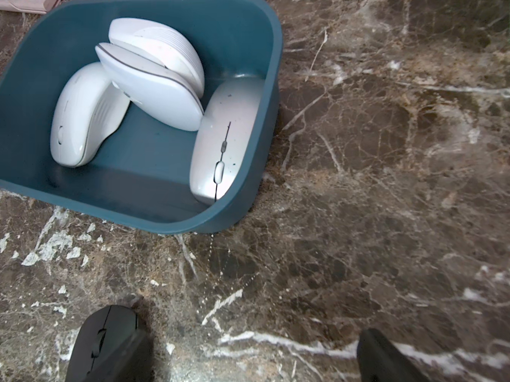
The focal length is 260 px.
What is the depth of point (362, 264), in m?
0.174
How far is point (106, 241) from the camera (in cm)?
23.0
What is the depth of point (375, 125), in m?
0.197
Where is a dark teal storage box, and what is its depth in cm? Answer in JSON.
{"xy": [130, 187], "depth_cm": 23.7}
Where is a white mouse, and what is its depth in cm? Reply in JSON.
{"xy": [90, 110], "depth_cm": 23.6}
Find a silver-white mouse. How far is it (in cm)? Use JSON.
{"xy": [229, 117], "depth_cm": 19.8}
